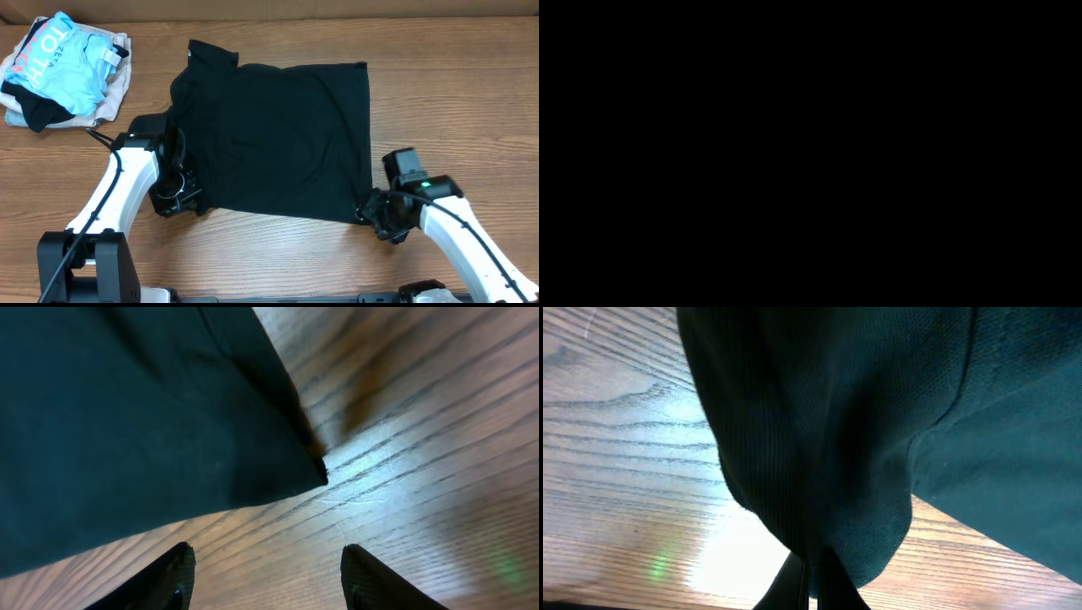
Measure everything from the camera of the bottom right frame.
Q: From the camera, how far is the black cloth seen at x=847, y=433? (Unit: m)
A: ~0.127 m.
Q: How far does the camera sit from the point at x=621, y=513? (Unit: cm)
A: ~15.0 cm.
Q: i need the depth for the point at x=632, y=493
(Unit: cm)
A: ~14.2 cm.
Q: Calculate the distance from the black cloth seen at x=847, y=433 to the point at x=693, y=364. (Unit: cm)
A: ~7.0 cm.
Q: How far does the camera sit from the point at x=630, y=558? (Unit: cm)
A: ~17.6 cm.
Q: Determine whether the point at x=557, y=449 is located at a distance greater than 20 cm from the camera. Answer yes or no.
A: No.
